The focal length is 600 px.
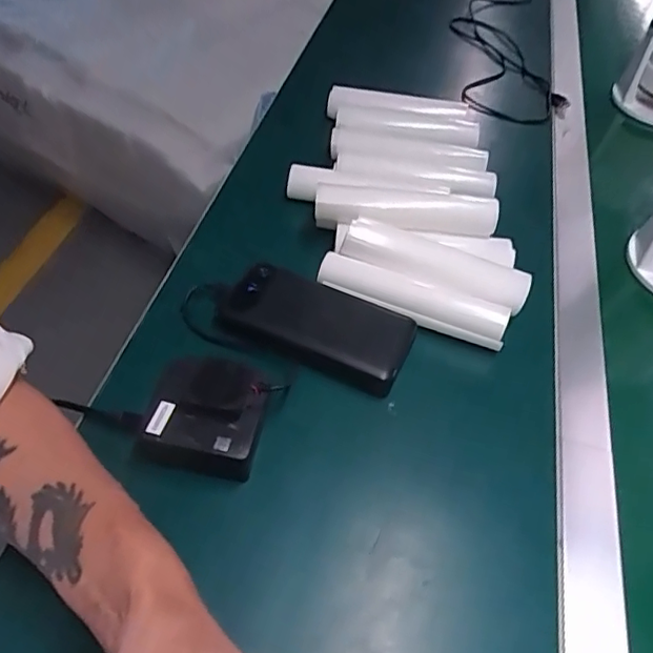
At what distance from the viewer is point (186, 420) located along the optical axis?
0.402m

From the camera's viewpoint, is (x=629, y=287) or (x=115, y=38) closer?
(x=629, y=287)

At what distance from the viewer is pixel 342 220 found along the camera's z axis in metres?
0.543

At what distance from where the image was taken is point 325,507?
1.354ft

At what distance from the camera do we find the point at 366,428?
1.478 ft

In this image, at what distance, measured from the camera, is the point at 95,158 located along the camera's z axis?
4.057 feet

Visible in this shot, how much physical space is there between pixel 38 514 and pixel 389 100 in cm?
55.0

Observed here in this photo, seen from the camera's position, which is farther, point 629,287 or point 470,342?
point 629,287

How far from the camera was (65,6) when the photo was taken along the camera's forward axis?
1366 mm

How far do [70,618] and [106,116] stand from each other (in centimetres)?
102.8

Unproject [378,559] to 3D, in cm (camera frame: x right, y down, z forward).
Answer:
(3.3, 15.1, 38.8)

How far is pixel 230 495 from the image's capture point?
0.412 m

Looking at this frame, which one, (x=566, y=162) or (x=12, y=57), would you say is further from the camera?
(x=12, y=57)

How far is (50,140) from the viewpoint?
1263mm

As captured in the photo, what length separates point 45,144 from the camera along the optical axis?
1.284 m

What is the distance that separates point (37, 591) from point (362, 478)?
0.213m

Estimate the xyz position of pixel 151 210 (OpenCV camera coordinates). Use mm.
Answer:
(-368, -243, 1259)

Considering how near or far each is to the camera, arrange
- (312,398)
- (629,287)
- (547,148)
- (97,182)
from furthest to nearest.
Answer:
(97,182) > (547,148) > (629,287) > (312,398)

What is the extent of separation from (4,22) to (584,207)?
3.848ft

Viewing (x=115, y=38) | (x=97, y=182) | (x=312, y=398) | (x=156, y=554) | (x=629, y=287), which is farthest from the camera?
(x=115, y=38)

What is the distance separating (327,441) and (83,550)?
0.658 feet

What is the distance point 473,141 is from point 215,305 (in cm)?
34.0

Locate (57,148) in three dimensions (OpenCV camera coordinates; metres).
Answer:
(-0.577, -0.381, 1.278)
